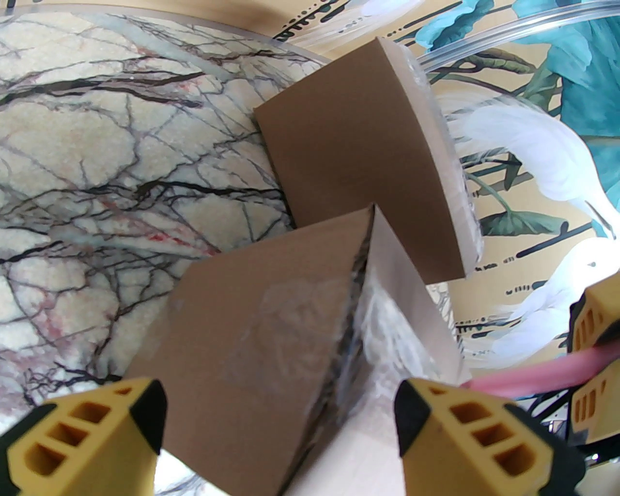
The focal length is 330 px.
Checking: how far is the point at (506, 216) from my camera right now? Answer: 0.647 m from the camera.
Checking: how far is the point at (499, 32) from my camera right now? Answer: 0.498 m from the camera.
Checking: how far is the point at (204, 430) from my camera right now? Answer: 0.108 m from the camera.
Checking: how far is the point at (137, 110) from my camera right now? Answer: 0.244 m from the camera.
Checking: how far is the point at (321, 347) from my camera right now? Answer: 0.102 m from the camera.
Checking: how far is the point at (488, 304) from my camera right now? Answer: 0.716 m from the camera.
